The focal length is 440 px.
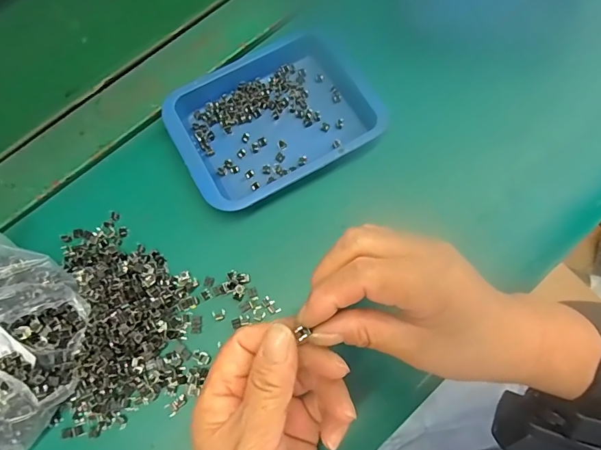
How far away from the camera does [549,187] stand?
340mm

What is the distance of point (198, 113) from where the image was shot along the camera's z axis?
367mm

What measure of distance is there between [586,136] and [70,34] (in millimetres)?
467

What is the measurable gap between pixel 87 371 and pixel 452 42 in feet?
1.339

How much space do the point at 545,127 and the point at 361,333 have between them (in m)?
0.274

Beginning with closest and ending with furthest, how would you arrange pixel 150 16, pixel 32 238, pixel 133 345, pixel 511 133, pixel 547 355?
pixel 547 355, pixel 133 345, pixel 32 238, pixel 511 133, pixel 150 16

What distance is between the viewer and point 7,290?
290 millimetres

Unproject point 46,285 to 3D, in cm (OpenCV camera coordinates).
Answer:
(-17.8, 4.3, 30.8)

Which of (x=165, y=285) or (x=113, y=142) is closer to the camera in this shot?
(x=165, y=285)

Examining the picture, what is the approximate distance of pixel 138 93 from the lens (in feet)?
1.230

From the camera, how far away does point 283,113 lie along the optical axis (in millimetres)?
366

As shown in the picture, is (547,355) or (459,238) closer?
(547,355)

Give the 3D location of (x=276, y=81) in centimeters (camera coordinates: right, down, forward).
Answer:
(-2.0, -12.2, 37.3)

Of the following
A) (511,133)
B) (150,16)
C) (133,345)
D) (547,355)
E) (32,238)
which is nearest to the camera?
(547,355)

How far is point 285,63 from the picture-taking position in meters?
0.380

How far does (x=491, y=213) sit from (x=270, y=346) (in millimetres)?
216

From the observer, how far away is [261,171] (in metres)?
0.348

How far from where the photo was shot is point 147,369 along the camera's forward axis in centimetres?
30.0

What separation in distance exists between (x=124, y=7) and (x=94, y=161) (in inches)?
6.49

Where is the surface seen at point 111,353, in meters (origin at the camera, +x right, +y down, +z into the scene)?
(-0.130, 0.089, 0.303)

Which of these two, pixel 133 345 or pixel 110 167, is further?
pixel 110 167

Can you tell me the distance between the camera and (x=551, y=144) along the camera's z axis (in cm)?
36.1

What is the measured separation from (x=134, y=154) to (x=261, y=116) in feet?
0.362
